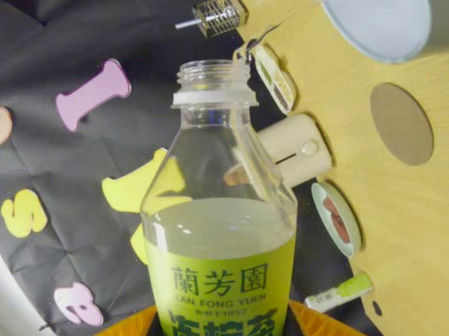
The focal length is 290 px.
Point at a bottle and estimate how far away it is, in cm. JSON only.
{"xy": [218, 219], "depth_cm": 8.8}
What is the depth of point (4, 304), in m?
1.173
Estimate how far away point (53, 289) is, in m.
1.020
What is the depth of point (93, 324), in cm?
101.7
